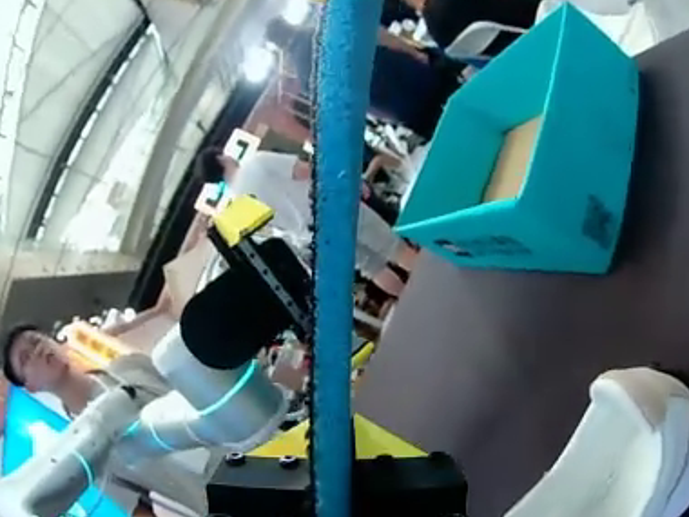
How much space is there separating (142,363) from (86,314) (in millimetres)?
6005

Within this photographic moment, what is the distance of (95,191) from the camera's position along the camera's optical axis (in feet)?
17.33

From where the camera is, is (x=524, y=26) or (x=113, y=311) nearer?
(x=524, y=26)

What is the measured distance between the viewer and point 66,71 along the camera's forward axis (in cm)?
384.1

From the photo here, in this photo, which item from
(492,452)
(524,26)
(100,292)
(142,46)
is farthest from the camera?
(100,292)

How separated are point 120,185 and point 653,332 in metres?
6.94

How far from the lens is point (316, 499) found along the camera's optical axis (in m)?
0.06

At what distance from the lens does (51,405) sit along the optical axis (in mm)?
1003

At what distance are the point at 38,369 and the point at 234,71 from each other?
660.0cm

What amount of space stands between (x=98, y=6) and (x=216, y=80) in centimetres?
264.6

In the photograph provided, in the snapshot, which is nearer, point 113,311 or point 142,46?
point 142,46

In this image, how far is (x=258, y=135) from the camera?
6680 millimetres

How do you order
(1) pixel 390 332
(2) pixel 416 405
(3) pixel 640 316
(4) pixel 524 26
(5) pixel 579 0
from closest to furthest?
(3) pixel 640 316 < (2) pixel 416 405 < (1) pixel 390 332 < (4) pixel 524 26 < (5) pixel 579 0

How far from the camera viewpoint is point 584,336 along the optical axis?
1.070 ft

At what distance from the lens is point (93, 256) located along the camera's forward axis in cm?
560.7

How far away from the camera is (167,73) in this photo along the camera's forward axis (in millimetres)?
5309

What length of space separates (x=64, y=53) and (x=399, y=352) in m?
5.77

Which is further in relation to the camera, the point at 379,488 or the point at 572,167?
the point at 572,167

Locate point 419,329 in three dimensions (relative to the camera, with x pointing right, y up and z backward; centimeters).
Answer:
(14.5, -13.5, -71.7)

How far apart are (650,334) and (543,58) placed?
0.41 metres

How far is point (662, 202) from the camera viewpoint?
0.28m

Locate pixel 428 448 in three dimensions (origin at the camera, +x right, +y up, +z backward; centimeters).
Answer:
(12.1, -27.0, -48.7)

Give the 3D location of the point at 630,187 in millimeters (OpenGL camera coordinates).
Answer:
(316, 83, -332)
